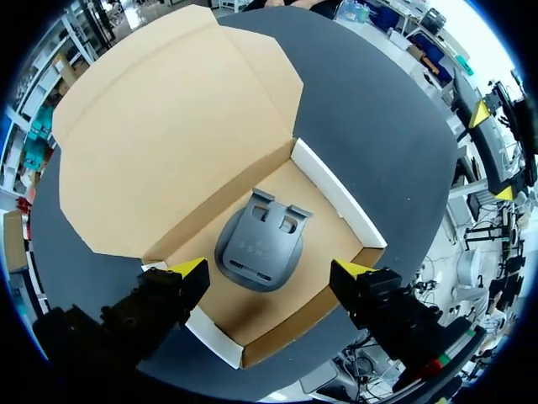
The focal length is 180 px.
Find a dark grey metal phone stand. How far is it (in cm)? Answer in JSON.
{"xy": [258, 248], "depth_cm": 15.4}
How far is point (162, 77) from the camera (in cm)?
9.6
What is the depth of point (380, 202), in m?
0.19
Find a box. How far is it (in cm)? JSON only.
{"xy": [157, 199], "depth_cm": 12.1}
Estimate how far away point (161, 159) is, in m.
0.12
